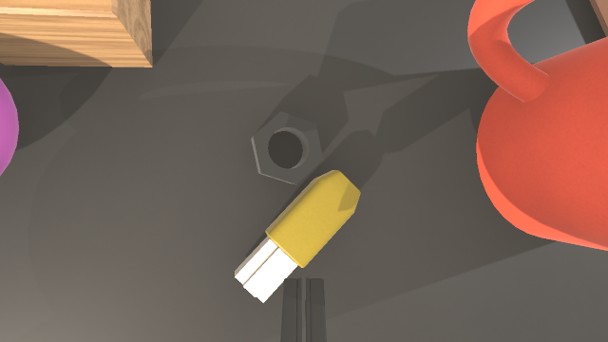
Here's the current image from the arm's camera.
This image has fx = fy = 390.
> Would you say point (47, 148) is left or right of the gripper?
Looks like left.
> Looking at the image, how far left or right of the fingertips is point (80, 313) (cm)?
Best guess: 7 cm left.
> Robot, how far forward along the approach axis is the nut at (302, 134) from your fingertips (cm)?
Around 4 cm to go.
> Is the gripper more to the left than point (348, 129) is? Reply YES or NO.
YES
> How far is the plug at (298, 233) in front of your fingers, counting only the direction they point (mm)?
Still 22 mm.
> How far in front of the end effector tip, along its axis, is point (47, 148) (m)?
0.04 m ahead.
